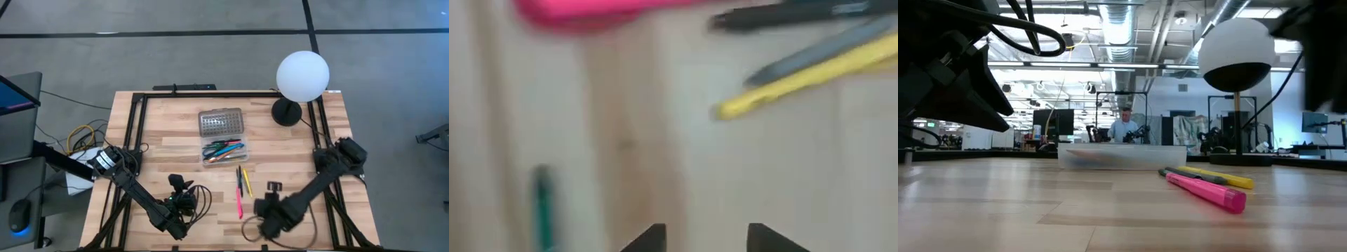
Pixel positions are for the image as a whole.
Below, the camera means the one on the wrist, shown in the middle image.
Relative to the jaws, the side-to-side position of the yellow pen at (831, 66) is 7 cm right.
From where the picture was taken, the pink marker at (643, 0) is about 16 cm away.
In the left-right direction, the green pen at (545, 235) is displaced from the claw by 7 cm left.
The TCP must translate sideways to align with the black pen at (835, 9), by 7 cm right.
The sideways and vertical offset from the gripper's axis to the pink marker at (643, 0) is 3 cm left and 8 cm up.
To point right at the yellow pen at (831, 66), the image-frame shift for the gripper is up.
